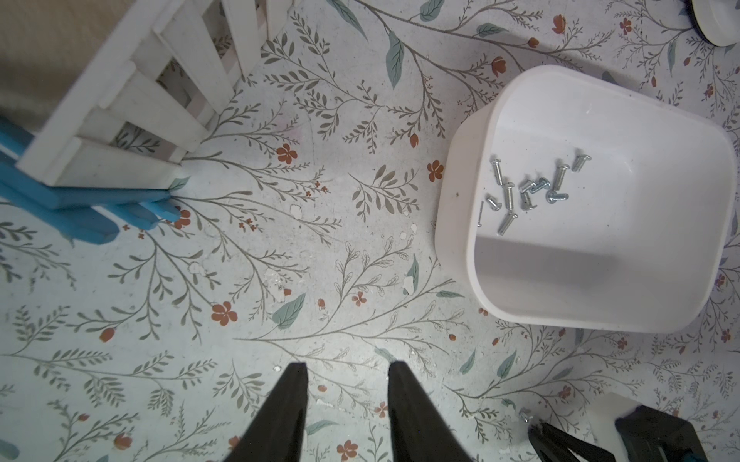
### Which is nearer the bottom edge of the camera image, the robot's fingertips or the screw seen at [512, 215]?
the robot's fingertips

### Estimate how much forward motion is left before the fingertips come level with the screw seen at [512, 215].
~157 mm

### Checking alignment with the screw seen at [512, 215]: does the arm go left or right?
right

